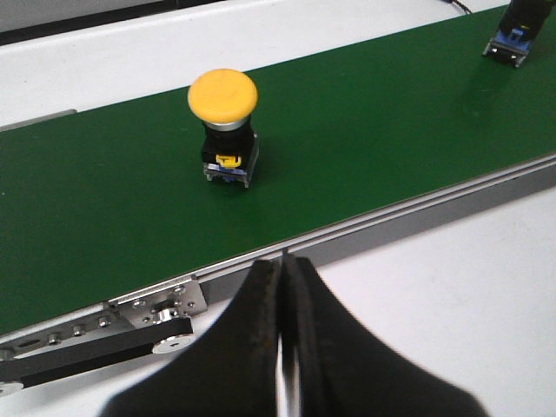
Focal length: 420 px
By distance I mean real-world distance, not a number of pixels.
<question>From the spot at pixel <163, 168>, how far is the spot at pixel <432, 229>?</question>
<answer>About 8.6 in.</answer>
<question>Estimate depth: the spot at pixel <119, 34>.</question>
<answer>About 18.5 in.</answer>
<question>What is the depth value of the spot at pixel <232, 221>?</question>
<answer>About 11.0 in.</answer>
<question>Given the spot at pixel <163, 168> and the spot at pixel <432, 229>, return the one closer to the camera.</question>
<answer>The spot at pixel <163, 168>.</answer>
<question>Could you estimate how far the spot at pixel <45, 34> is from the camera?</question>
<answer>About 18.5 in.</answer>
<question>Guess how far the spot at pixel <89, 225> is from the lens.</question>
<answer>About 10.9 in.</answer>
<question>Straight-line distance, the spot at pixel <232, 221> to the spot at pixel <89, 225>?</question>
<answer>About 3.6 in.</answer>
